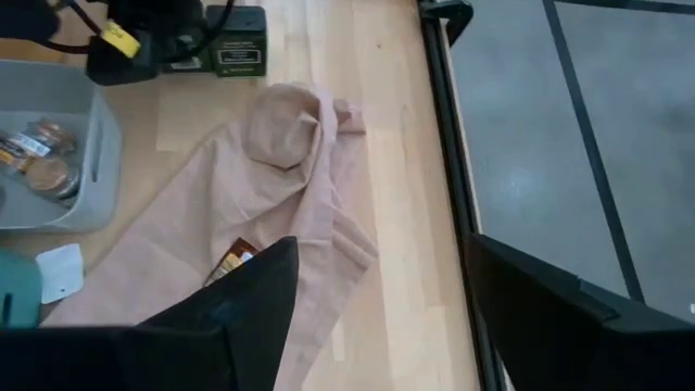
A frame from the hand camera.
[request] From this vantage point, how far off is the spot at (597, 164)?
[reply] That's 1.66 m.
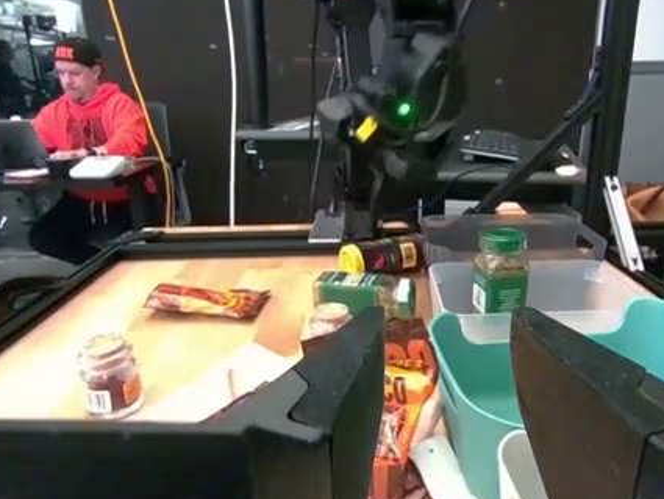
[request] From this vantage point, how far off is the spot at (166, 333)?
[reply] That's 0.56 m.
